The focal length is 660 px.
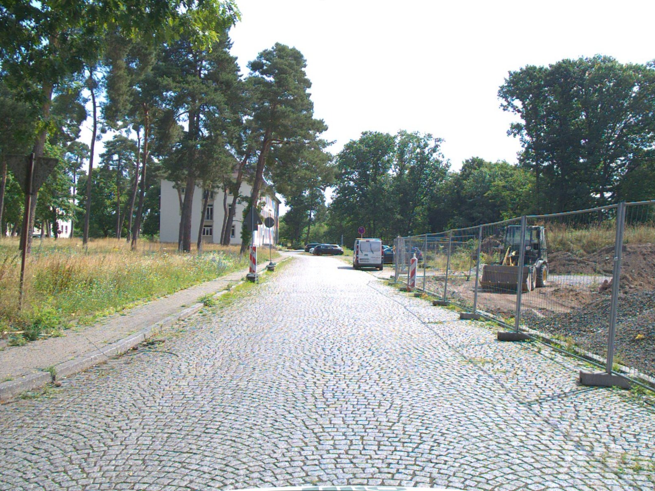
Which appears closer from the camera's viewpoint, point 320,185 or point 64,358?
point 64,358

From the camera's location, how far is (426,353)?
371 inches

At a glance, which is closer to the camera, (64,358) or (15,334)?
(64,358)

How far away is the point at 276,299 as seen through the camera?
18244 mm

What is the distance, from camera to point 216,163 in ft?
162

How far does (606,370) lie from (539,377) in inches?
29.4

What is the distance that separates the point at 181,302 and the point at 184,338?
5966 mm

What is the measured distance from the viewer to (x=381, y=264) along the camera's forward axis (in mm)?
43620

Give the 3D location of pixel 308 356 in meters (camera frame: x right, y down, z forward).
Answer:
(-0.26, 1.43, 8.88)

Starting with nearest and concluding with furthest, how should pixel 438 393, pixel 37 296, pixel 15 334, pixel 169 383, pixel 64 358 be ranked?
pixel 438 393
pixel 169 383
pixel 64 358
pixel 15 334
pixel 37 296

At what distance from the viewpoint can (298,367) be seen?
8108 millimetres

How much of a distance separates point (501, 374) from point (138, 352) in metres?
4.78

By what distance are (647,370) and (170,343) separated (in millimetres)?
6707

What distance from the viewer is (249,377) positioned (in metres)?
7.49

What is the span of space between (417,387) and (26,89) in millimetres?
6528

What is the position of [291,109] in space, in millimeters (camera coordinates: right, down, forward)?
(-3080, -11192, 56783)

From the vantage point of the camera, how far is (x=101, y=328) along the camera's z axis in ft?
36.9

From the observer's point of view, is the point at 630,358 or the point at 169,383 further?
the point at 630,358

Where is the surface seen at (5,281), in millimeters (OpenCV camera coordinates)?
(-6192, 651, 12613)

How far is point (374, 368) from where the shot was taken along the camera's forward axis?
805 cm

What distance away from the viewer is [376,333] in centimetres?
1150

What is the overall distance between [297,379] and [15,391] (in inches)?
116

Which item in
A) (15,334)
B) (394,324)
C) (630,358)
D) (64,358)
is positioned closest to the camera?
(64,358)
